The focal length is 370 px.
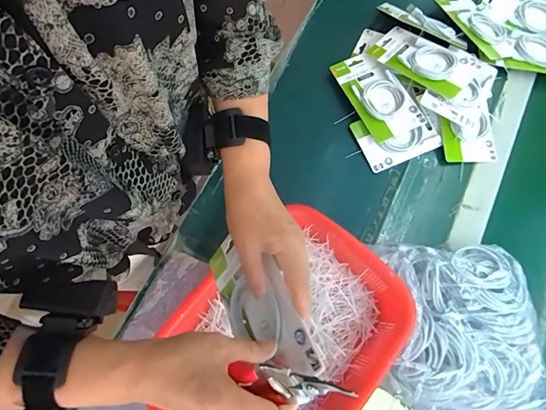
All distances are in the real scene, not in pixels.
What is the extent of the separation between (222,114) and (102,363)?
22.5 cm

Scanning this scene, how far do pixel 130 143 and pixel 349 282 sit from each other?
398 millimetres

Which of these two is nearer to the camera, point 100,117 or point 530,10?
point 100,117

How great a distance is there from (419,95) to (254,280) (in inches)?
20.19

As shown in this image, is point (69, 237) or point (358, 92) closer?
point (69, 237)

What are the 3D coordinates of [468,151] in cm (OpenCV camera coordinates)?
(34.6, -9.7, 66.1)

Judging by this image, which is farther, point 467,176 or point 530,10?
point 530,10

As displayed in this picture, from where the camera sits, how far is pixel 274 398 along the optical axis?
299 mm

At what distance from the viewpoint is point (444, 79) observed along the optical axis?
24.94 inches

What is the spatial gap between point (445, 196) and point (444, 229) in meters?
0.062

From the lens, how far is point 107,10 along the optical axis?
7.23 inches

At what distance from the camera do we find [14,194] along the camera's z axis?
191mm

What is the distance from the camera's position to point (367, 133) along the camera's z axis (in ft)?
2.146

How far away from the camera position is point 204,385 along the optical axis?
27.7 cm

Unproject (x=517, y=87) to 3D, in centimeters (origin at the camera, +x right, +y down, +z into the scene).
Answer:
(47.0, -22.7, 71.3)

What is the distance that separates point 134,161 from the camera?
11.40 inches

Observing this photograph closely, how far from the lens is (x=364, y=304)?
0.558 m

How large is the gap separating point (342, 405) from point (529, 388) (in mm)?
246

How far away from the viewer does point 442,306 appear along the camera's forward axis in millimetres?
547

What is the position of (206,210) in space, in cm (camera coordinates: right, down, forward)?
(-11.3, 0.9, 61.9)

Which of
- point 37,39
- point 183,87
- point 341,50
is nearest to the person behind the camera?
point 37,39

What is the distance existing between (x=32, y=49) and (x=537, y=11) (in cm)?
92.4

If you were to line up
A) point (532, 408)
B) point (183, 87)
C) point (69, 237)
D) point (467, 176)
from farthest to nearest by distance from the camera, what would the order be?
point (467, 176) → point (532, 408) → point (183, 87) → point (69, 237)
